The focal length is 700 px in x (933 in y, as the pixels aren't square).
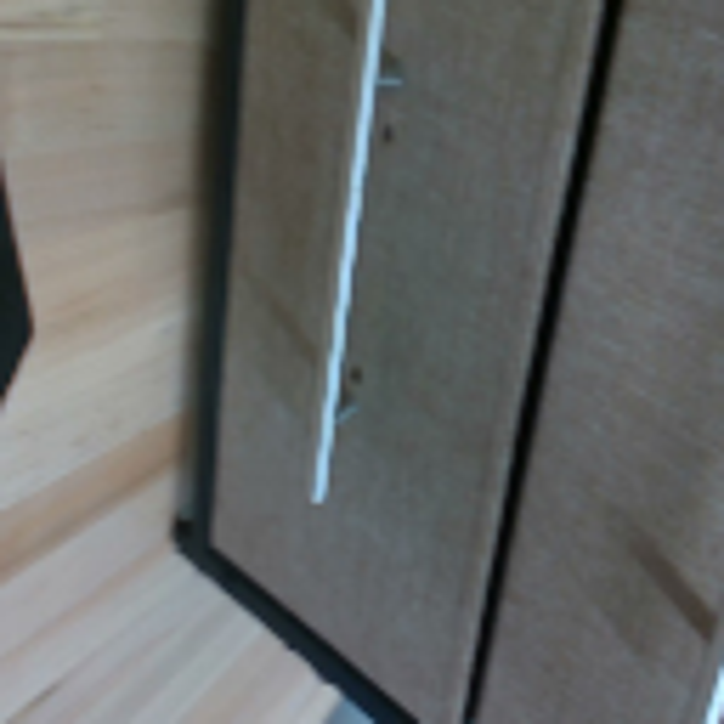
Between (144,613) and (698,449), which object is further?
(144,613)

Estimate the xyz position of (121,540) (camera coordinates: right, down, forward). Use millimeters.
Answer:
(-164, 92, 477)

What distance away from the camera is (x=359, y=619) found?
17.83 inches

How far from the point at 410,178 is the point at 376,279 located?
0.049 meters

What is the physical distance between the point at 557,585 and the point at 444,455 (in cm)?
8.0

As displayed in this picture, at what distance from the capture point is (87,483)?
0.440m

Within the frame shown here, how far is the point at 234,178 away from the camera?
0.444m

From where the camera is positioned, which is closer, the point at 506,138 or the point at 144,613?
the point at 506,138

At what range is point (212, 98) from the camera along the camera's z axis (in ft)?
1.488

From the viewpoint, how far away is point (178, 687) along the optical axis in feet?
1.877

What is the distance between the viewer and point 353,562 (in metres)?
0.448

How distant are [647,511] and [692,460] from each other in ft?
0.097

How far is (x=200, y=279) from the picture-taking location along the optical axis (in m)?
0.483

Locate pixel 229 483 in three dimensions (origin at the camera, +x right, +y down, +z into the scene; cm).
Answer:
(-9.3, 6.4, 48.7)

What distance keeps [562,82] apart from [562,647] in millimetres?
222

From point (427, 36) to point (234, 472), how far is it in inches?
9.87

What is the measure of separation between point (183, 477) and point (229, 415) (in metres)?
0.069

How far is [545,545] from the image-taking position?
1.241 feet

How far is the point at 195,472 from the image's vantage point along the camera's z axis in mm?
513

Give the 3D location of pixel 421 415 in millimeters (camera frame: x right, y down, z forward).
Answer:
(34, 24, 403)

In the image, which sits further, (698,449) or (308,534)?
(308,534)
